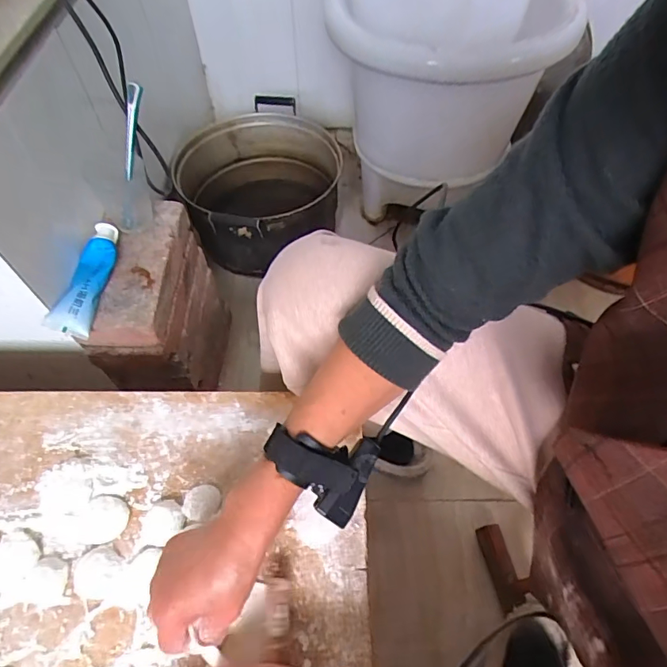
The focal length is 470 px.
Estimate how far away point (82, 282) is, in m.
0.597
